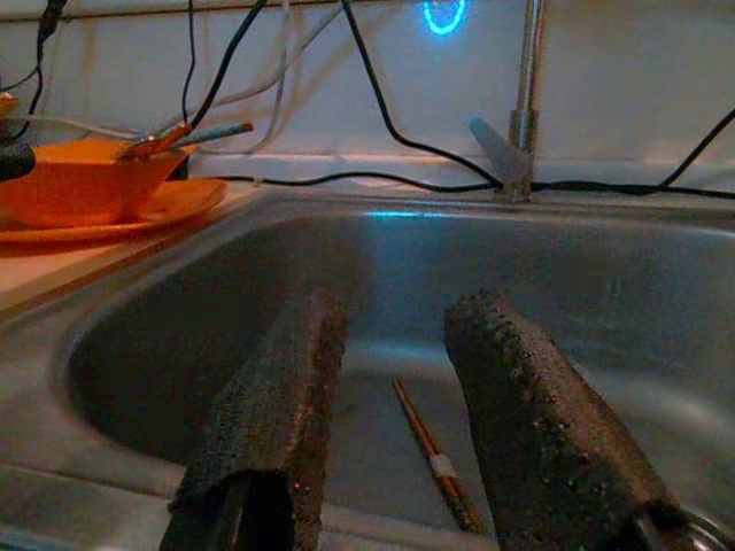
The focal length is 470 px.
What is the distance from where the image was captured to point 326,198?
47.8cm

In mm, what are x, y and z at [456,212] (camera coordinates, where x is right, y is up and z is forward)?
(87, 57, 439)

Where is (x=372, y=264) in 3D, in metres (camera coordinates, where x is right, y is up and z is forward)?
(0.008, 0.009, 0.458)

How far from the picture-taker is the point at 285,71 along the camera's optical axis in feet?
1.68

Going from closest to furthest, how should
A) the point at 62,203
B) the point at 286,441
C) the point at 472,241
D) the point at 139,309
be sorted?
1. the point at 286,441
2. the point at 139,309
3. the point at 62,203
4. the point at 472,241

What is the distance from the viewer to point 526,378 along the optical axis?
0.07 m

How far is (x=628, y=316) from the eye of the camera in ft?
1.36

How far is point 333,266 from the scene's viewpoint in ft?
1.48

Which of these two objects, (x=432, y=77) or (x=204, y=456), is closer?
(x=204, y=456)

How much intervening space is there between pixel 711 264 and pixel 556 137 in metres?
0.19

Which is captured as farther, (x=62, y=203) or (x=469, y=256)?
(x=469, y=256)

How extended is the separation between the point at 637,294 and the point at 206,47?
1.691 feet

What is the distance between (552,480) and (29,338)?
0.23m

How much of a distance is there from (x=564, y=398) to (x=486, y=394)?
0.02 metres

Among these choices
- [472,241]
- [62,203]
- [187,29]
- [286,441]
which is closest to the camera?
[286,441]

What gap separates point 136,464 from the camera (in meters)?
0.14

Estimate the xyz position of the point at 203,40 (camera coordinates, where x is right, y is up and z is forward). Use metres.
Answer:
(-0.181, 0.263, 0.517)

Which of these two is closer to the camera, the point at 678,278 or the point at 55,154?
the point at 678,278

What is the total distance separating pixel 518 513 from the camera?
0.224 ft

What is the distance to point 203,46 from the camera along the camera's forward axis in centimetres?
51.9

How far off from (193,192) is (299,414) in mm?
415

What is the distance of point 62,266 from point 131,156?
0.10 meters

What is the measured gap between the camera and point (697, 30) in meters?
0.42
